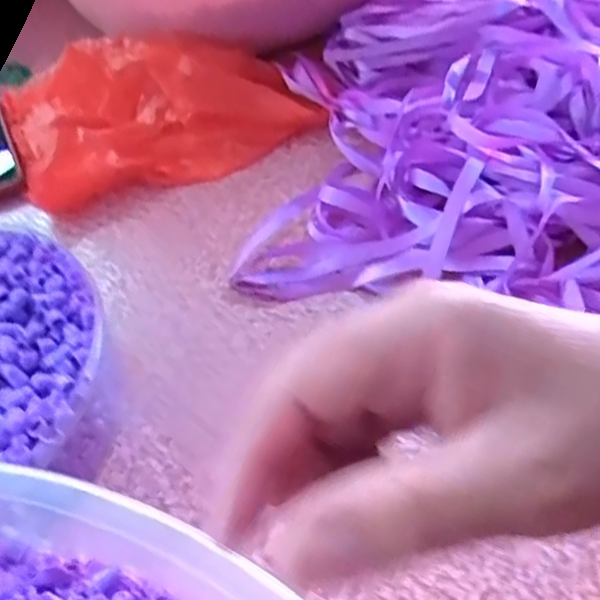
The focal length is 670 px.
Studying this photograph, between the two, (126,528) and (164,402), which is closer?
(126,528)

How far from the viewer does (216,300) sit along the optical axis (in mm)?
401

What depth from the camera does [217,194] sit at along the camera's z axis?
0.464 meters

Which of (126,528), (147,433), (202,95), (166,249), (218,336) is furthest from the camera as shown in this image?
(202,95)

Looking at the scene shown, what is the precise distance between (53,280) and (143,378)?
0.071m

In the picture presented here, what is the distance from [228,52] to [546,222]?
298mm

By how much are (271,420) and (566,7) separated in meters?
0.495

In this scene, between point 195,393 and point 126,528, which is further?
point 195,393

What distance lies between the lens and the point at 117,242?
1.454 feet

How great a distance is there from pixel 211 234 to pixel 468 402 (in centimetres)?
31.2

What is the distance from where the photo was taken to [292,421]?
14.9 cm

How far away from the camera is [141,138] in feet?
1.642

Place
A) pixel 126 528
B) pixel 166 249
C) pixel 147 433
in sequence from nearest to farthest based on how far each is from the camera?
1. pixel 126 528
2. pixel 147 433
3. pixel 166 249

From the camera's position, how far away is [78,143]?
467 mm

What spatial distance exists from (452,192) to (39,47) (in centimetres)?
66.3

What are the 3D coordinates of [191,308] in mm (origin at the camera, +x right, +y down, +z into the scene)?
(-65, 5, 399)

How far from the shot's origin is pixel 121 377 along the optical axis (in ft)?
1.204

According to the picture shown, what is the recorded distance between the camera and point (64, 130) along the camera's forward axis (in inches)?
18.59

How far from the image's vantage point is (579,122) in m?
0.426

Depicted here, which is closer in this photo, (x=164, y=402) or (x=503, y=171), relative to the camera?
(x=164, y=402)

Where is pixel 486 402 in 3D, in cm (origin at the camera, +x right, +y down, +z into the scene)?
(4.2, 2.3, 14.9)

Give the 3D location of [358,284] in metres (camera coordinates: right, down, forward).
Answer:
(0.035, -0.009, 0.395)

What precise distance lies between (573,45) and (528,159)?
13.7 cm
